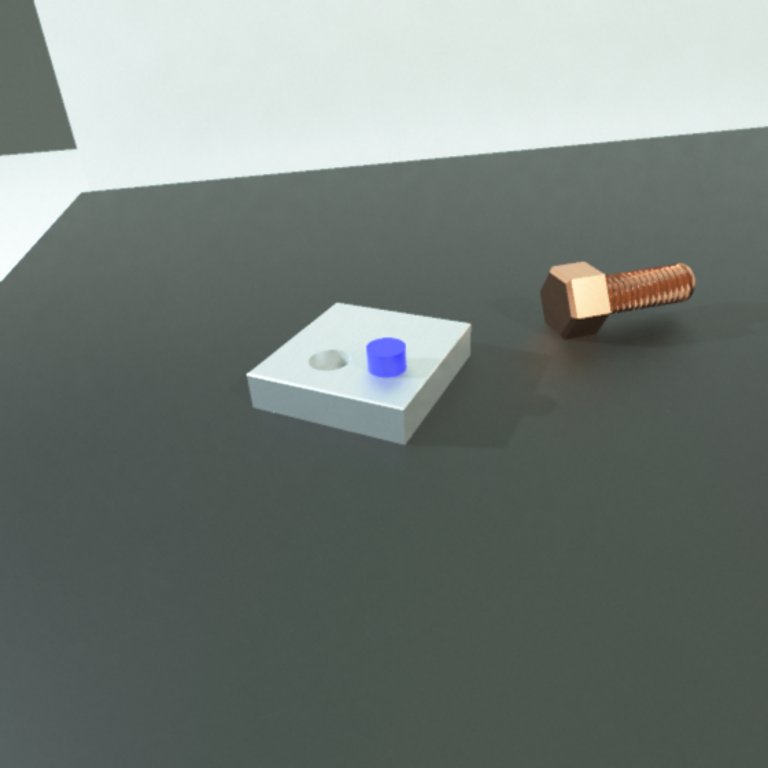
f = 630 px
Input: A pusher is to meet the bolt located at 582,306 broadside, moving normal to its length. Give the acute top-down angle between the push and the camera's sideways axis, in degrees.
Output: 77°.
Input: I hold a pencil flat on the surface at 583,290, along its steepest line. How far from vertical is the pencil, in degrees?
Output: 30°.
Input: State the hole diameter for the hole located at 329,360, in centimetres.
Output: 2 centimetres.
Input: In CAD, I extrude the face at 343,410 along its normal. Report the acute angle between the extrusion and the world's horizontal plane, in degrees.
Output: 0°.
